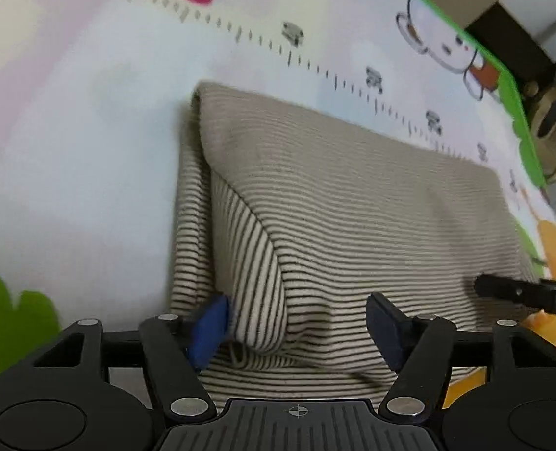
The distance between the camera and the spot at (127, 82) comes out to 7.8 inches.
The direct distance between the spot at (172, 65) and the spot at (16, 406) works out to 8.7 inches.
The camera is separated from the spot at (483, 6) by 20.4 inches.
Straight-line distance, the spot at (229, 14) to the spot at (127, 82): 4.8 inches.
